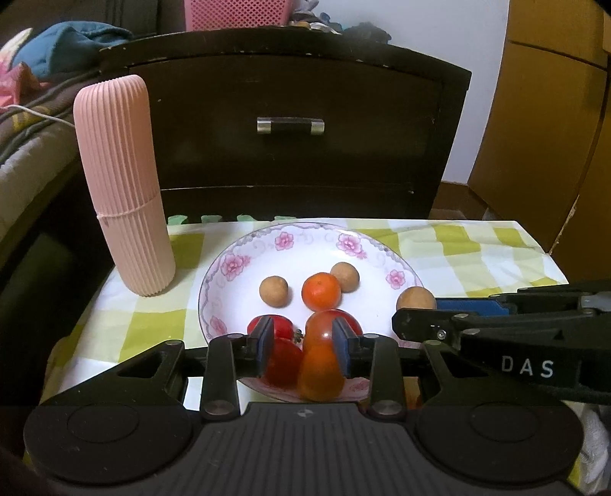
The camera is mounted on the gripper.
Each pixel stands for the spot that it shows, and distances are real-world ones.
Quick check: how far is the point at (505, 256) from the point at (412, 113)?
approximately 24.6cm

Am I right that the point at (124, 311) is closer to the camera than the point at (106, 107), or not? (yes/no)
no

distance from camera to the point at (505, 256)?
approximately 30.6cm

What is the distance between the camera and the point at (298, 172)?
approximately 41.3cm

If I'm looking through this camera, how far away is the point at (526, 285)?
approximately 27.6cm

Estimate how far from the lens the point at (389, 142) is.
approximately 39.7cm

